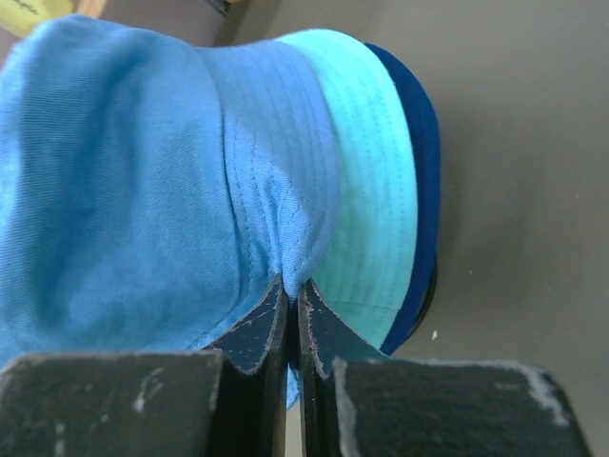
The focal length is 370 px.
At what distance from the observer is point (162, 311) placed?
143mm

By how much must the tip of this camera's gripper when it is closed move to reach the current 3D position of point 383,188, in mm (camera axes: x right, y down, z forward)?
(41, -40, 26)

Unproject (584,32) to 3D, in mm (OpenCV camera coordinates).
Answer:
(199, -141, 262)

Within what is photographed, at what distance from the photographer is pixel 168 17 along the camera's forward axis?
0.703 m

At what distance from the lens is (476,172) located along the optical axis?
282mm

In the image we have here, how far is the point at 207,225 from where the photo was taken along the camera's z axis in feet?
0.471

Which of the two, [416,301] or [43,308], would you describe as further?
[416,301]

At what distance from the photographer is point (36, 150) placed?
0.407 ft

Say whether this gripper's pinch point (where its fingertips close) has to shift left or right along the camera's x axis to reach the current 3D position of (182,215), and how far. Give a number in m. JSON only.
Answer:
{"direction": "left", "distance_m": 0.043}

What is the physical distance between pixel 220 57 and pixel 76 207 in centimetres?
9.3

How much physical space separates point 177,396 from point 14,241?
0.122 meters

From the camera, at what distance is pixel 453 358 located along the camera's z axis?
0.831 feet

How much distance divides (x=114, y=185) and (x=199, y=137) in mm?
37

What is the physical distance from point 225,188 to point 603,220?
0.225 metres

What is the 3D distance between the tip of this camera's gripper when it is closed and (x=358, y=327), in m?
0.049

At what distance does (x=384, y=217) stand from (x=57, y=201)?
0.133 m

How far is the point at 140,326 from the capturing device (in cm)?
14.1

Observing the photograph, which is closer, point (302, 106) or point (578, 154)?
point (302, 106)

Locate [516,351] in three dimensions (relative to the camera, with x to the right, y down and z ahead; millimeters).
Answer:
(132, 75, 231)

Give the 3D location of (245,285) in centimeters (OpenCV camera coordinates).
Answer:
(-2.3, 2.1, 14.9)

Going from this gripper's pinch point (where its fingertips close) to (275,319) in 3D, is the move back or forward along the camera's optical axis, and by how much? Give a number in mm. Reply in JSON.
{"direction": "back", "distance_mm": 53}

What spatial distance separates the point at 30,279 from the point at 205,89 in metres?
0.094

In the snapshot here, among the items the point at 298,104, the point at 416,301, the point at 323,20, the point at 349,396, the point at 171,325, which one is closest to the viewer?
the point at 349,396

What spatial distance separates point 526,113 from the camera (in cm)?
27.1

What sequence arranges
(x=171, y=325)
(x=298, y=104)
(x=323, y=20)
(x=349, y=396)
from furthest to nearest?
(x=323, y=20)
(x=298, y=104)
(x=171, y=325)
(x=349, y=396)

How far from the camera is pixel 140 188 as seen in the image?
0.465ft

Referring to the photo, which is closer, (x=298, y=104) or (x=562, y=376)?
(x=298, y=104)
